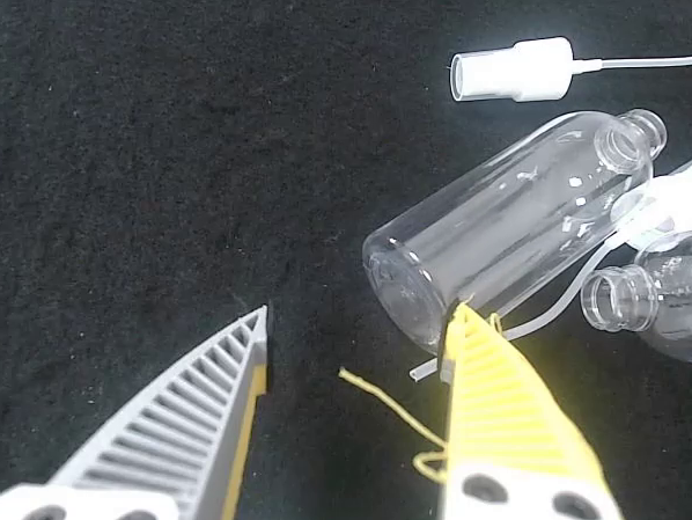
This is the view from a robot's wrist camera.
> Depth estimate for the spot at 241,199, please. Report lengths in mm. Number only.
184
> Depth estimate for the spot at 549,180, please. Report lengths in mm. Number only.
161
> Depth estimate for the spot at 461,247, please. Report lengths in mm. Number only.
145
